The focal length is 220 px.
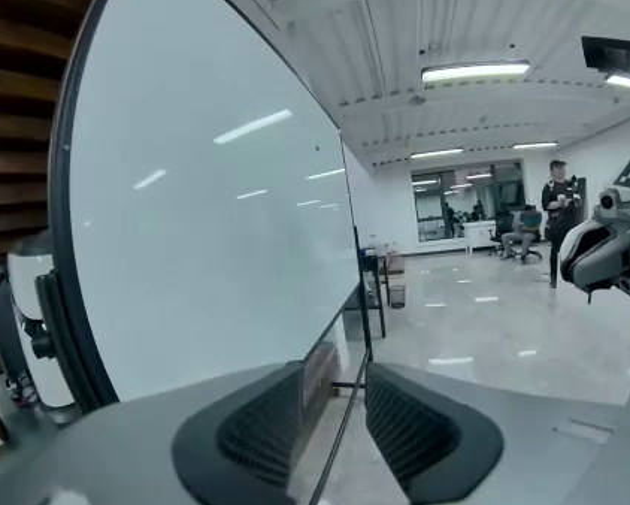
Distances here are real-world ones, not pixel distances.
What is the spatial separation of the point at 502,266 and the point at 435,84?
3.47m

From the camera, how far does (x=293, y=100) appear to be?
0.64m

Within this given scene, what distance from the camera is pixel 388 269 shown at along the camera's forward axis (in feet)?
15.05

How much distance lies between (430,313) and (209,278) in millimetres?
2726

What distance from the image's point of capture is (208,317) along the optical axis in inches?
11.67

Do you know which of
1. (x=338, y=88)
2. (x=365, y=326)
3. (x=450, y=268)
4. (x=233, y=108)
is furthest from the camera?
(x=450, y=268)

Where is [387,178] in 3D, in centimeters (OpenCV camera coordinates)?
(162.3, -168.4, 479.5)

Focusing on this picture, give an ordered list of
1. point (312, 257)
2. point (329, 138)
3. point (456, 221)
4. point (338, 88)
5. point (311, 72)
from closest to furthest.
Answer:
point (312, 257) < point (329, 138) < point (311, 72) < point (338, 88) < point (456, 221)

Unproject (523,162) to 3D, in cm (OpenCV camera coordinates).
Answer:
(489.6, -217.9, 388.6)

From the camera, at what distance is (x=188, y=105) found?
28.4 centimetres

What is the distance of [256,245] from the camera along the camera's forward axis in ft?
1.39

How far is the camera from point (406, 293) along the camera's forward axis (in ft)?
10.72

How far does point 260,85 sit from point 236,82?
104mm

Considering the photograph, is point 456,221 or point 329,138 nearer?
point 329,138

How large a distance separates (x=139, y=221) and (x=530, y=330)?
2682mm

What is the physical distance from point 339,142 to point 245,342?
1.12 meters

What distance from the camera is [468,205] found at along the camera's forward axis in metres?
4.51

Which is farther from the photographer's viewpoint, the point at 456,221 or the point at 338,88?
the point at 456,221

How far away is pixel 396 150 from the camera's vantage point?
4182mm

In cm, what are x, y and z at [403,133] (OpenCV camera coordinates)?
(172.2, -235.5, 393.5)

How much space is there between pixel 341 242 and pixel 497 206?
5.45 metres

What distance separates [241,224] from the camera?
387 mm

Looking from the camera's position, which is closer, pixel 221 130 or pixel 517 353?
pixel 221 130
